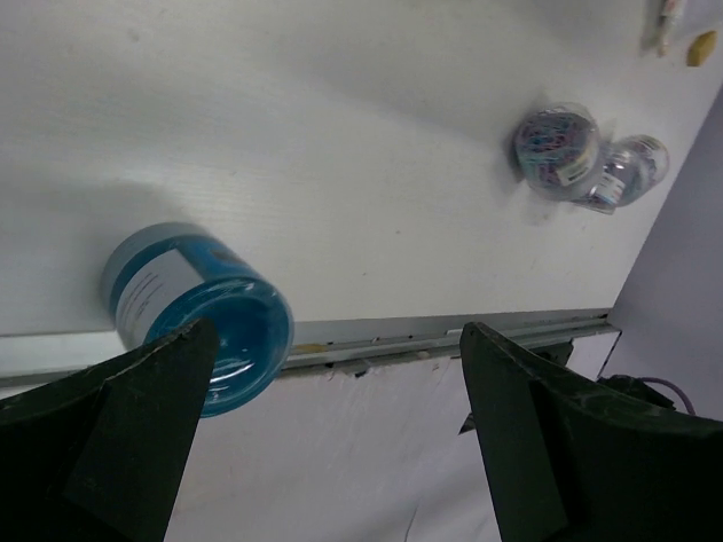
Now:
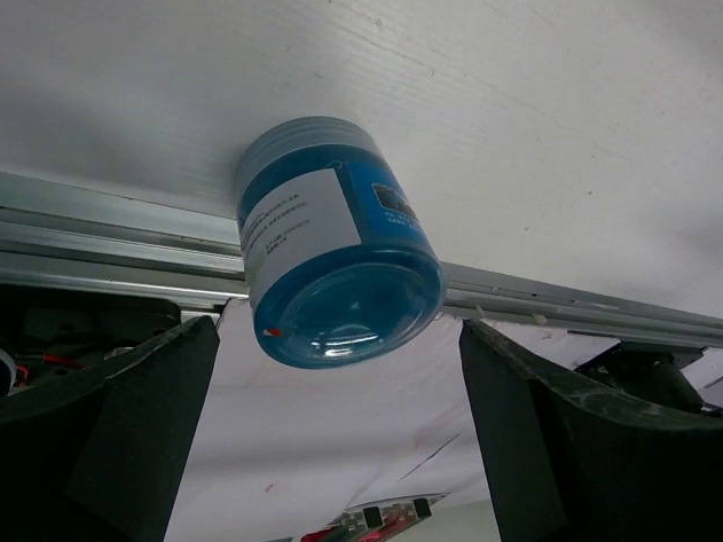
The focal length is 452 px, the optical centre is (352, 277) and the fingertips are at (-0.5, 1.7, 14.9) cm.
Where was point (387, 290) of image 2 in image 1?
[244, 321]
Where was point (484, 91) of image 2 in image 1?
[277, 175]
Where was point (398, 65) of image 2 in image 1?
[205, 173]
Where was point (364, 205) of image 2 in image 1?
[203, 261]
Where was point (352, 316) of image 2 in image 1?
[224, 353]
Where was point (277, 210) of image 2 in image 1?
[138, 288]
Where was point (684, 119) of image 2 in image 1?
[431, 163]
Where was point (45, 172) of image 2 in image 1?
out of view
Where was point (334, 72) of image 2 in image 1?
[157, 191]
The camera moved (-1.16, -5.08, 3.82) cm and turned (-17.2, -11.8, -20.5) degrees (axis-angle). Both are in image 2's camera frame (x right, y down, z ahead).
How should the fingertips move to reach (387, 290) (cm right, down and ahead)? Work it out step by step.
Match in image 1: (244, 321)
Lens distortion: small
Without the rotation = (244, 321) rotated by (17.2, 11.8, 20.5) degrees = (352, 163)
Disparity in y = 163 − 290 = -127 px
Pixels from centre = 163 − 277 = -114 px
Depth = (focal length × move down − pixels from centre × move ahead) ÷ disparity = (452 × (-5.08) − (-114) × 3.82) ÷ (-127) = (-2296.16 − (-435.48)) ÷ (-127) = -1860.68 ÷ (-127) = 14.7 cm
Right of the camera = (x − centre x) × depth ÷ focal length = (387 − 352) × 14.7 ÷ 452 = 1.1 cm
Down from the camera = (y − centre y) × depth ÷ focal length = (290 − 277) × 14.7 ÷ 452 = 0.4 cm
Offset = (right, down, depth) − fingertips = (1.1, 0.4, 14.7) − (-0.5, 1.7, 14.9) = (1.6, -1.3, -0.2) cm
Between the fingers? maybe
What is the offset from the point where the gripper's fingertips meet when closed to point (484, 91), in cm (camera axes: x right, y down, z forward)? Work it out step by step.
Match in image 1: (277, 175)
Lens distortion: small
Without the rotation = (277, 175) rotated by (17.2, 11.8, 20.5) degrees = (438, 14)
Disparity in y = 14 − 91 = -77 px
Pixels from centre = 14 − 277 = -263 px
Depth = (focal length × move down − pixels from centre × move ahead) ÷ disparity = (452 × (-5.08) − (-263) × 3.82) ÷ (-77) = (-2296.16 − (-1004.66)) ÷ (-77) = -1291.5 ÷ (-77) = 16.8 cm
Right of the camera = (x − centre x) × depth ÷ focal length = (484 − 352) × 16.8 ÷ 452 = 4.9 cm
Down from the camera = (y − centre y) × depth ÷ focal length = (91 − 277) × 16.8 ÷ 452 = -6.9 cm
Offset = (right, down, depth) − fingertips = (4.9, -6.9, 16.8) − (-0.5, 1.7, 14.9) = (5.4, -8.6, 1.9) cm
Between the fingers? no
